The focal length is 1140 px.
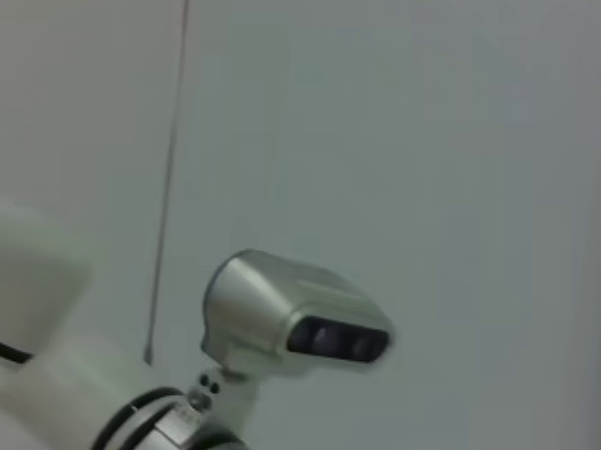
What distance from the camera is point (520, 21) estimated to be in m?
0.810

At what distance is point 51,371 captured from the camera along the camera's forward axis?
0.493 meters

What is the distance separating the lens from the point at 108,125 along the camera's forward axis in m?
0.743

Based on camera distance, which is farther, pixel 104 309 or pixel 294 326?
pixel 104 309

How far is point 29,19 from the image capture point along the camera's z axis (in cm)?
73.0

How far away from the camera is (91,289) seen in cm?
74.5

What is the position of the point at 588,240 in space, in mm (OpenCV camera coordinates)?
(209, 11, 831)

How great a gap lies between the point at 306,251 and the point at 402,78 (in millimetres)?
136

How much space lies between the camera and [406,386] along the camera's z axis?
0.801 m

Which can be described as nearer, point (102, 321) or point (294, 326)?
point (294, 326)

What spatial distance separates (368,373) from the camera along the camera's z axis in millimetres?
794

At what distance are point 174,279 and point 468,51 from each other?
0.258m

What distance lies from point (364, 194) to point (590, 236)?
0.573 feet

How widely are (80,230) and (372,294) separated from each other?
0.204 metres

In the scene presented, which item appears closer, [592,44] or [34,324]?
[34,324]

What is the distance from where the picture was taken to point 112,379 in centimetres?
49.5

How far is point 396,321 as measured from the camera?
79.7cm

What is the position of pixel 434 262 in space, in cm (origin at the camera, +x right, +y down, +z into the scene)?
(9.4, 2.7, 80.2)

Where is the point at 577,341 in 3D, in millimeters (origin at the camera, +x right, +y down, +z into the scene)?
(203, 86, 832)

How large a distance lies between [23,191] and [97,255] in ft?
0.201

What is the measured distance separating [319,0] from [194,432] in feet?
1.242
